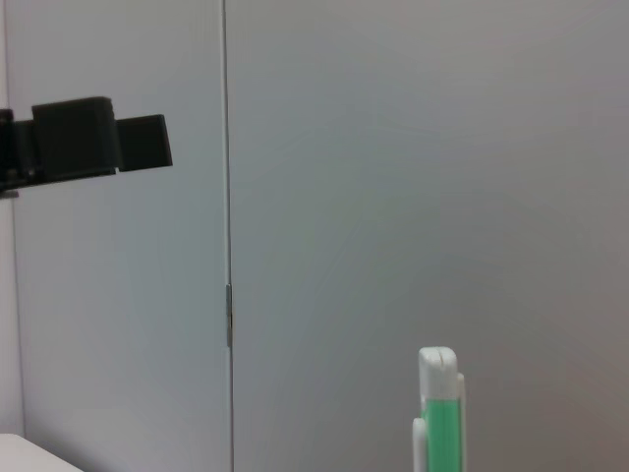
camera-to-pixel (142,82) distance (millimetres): 514
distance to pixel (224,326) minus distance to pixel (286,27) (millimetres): 61
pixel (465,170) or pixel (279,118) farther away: pixel (279,118)
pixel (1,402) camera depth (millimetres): 725
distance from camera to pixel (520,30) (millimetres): 301
